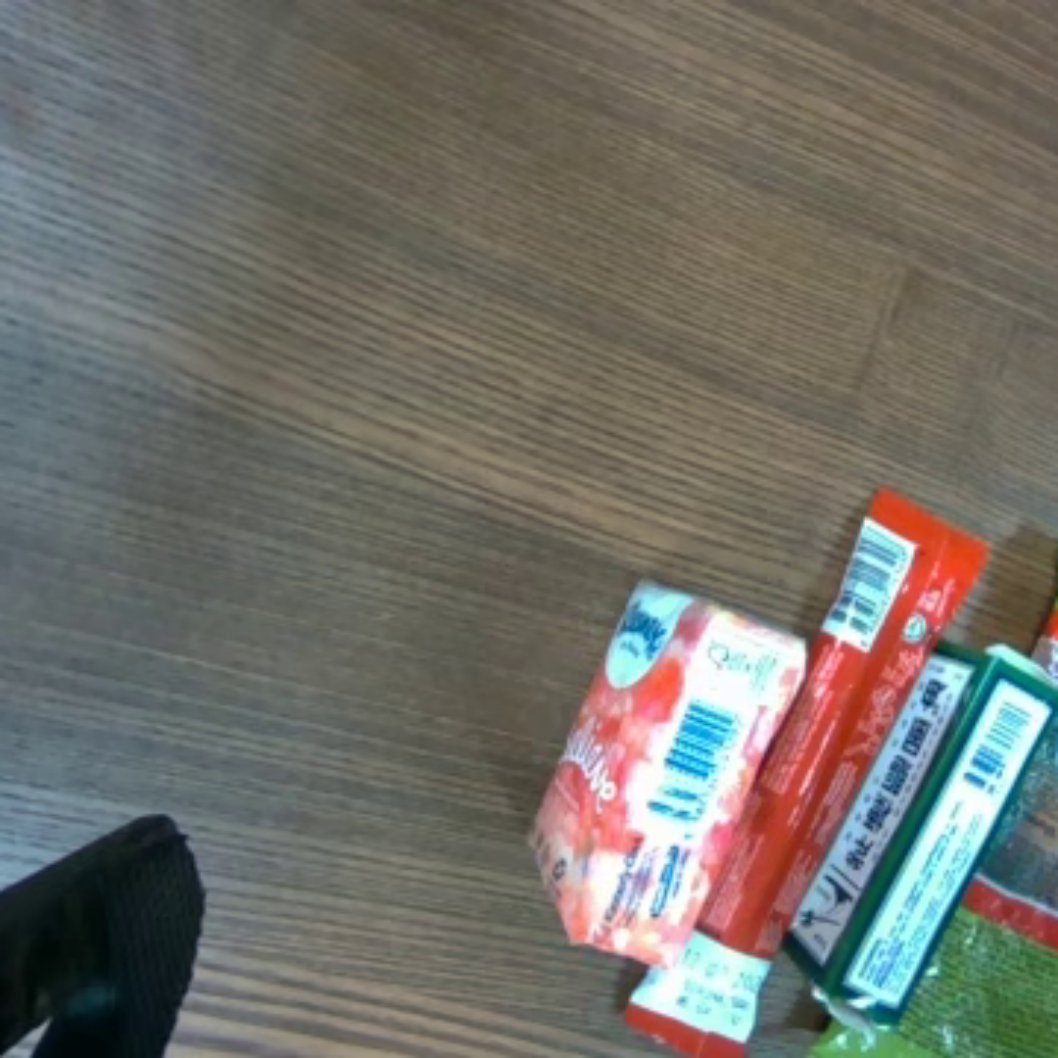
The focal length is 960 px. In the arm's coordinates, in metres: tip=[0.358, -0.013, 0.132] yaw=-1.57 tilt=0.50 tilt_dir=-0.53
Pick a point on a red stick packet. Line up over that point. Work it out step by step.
Red stick packet: at (918, 559)
Where the gripper would land: (515, 650)
Gap right in the picture ≈ 0.105 m
Gap up in the picture ≈ 0.022 m
Picture right, in the arm's axes = (cos(yaw), sin(yaw)) = (cos(-1.57), sin(-1.57)) = (0.001, -1.000)
Picture up, in the arm's axes = (-sin(yaw), cos(yaw)) = (1.000, 0.001)
Move = gap right * picture right + gap up * picture up = 0.105 * (0.001, -1.000) + 0.022 * (1.000, 0.001) = (0.022, -0.105) m
Goal = tip + move = (0.358, -0.013) + (0.022, -0.105) = (0.380, -0.118) m
Distance to move = sqrt(0.022^2 + (-0.105)^2) = 0.107 m
Lined up before moving (within 0.02 m)? 0.107 >= 0.02, so no
